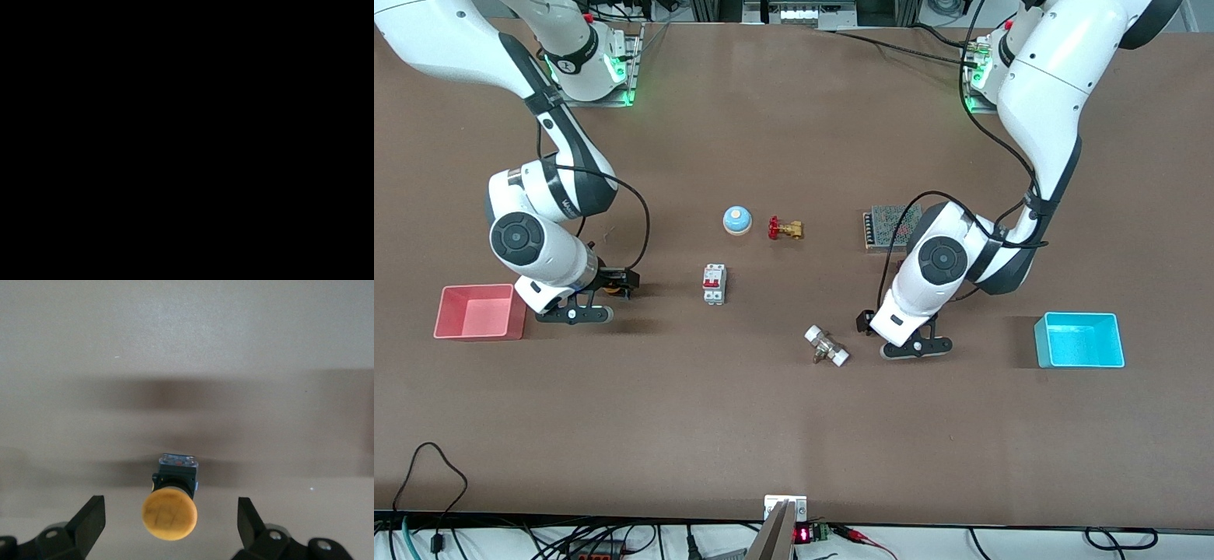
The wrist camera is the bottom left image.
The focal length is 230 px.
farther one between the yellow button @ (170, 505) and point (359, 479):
point (359, 479)
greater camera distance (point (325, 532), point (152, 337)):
point (325, 532)
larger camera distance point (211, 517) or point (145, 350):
point (211, 517)
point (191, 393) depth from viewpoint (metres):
0.210
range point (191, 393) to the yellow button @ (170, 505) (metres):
0.102
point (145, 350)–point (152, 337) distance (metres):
0.013
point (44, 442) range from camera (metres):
0.217
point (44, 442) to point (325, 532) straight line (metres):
0.315
